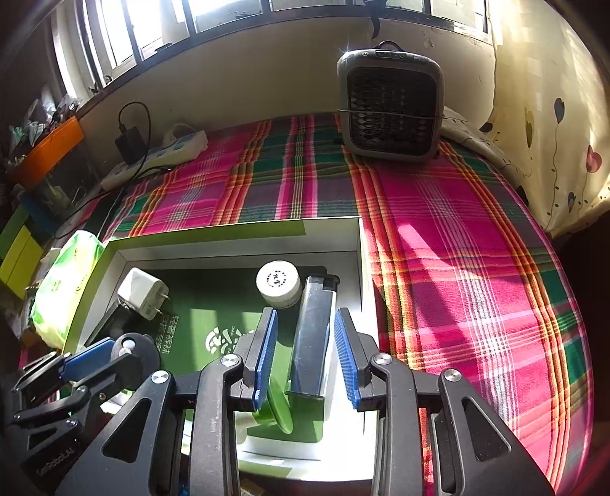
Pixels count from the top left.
How far is the long grey lighter at pixel (313, 335) located from the plaid cloth at pixel (439, 247)? Answer in m. Return JSON.
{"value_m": 0.124}
Find the distance between the plaid cloth at pixel (439, 247) and the camera. Answer in m. Return JSON.
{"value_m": 0.168}
For this image, is the camera closer to the spot at (306, 313) or not, when compared with the small grey heater at pixel (391, 103)? Return JSON.
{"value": true}
What's the depth to the long grey lighter at pixel (313, 335)? Answer in m. Return JSON.
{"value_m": 0.129}
How much distance separates the camera from the small white round jar at pixel (277, 283)? Answer in m. Return JSON.
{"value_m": 0.143}
